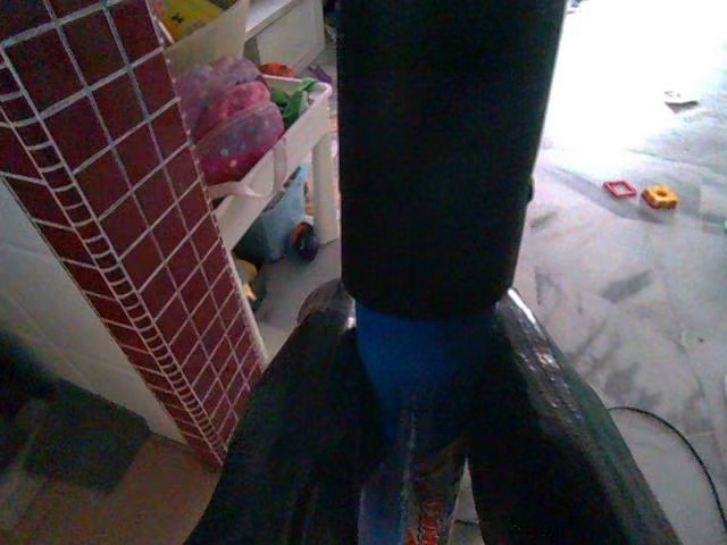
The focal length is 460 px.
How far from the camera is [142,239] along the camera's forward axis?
18.35 inches

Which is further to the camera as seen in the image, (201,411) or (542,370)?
(201,411)

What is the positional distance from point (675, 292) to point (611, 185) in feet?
1.347

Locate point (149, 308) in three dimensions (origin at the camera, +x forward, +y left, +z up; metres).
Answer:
(0.503, 0.235, -0.046)

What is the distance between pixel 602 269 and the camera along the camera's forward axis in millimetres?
1132

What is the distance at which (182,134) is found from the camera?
489 millimetres

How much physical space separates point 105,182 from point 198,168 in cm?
13.7

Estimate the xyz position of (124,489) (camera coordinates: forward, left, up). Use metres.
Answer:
(0.812, 0.424, -0.398)

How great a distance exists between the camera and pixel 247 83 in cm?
72.5

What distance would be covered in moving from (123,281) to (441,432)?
1.513 ft

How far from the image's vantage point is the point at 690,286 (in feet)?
3.586

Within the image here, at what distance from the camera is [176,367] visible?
0.583 meters

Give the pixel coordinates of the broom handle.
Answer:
(426, 517)

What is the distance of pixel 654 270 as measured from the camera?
112.7 cm

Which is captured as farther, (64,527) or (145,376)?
(64,527)

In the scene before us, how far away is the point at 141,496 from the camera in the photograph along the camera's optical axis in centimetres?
80.4

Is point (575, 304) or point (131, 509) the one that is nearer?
point (131, 509)

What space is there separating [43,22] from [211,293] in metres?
0.368
